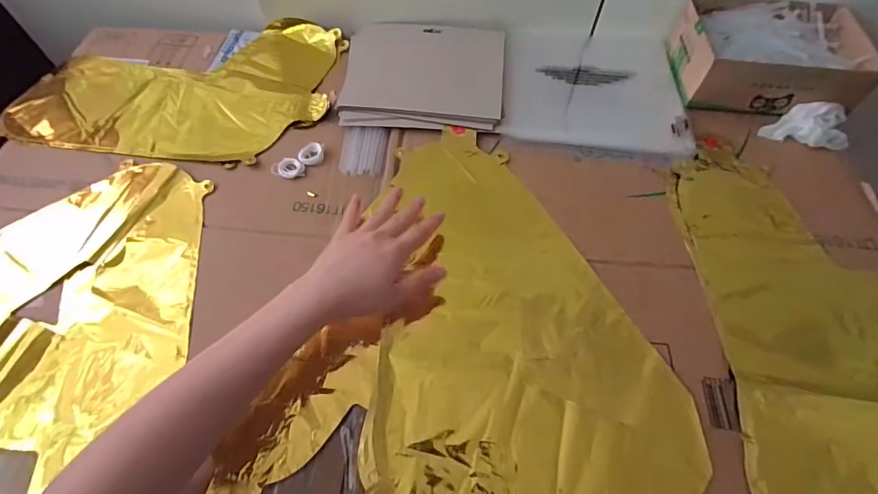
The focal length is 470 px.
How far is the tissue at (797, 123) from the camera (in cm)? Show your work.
Opposite edges: (758, 131), (848, 143)
Physical size ≈ 10.2 cm
Size in the image = √((848 - 758)² + (143 - 131)²) = 91 px
Distance from the camera = focal length · physical size / size in the image = 470 · 10.2 / 91 = 52.7 cm
